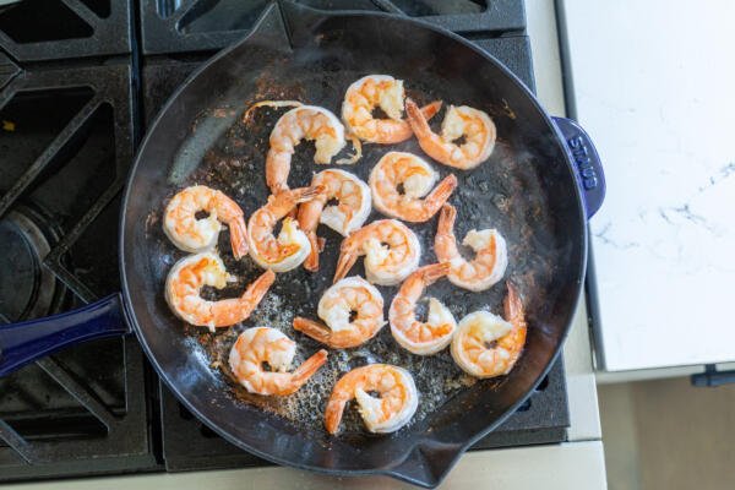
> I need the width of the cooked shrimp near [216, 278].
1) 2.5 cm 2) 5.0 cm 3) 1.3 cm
2
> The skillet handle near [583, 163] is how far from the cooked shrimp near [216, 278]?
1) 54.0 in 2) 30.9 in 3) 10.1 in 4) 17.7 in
3
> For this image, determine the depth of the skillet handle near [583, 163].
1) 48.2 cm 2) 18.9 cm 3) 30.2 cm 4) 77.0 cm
4
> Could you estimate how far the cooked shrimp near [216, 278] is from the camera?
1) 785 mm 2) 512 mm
1
